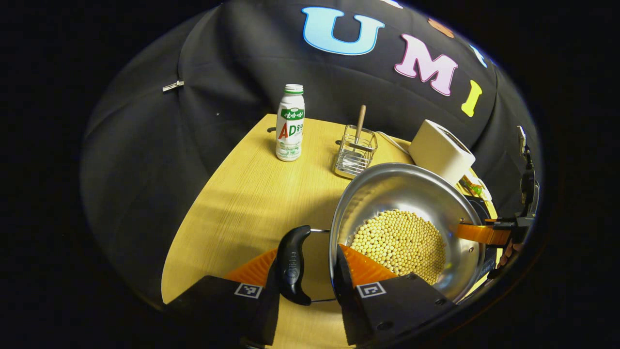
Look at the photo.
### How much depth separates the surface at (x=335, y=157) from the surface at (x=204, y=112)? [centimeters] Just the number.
6.7

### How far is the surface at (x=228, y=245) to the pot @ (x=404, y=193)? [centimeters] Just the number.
29.3

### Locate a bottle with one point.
(x=289, y=123)

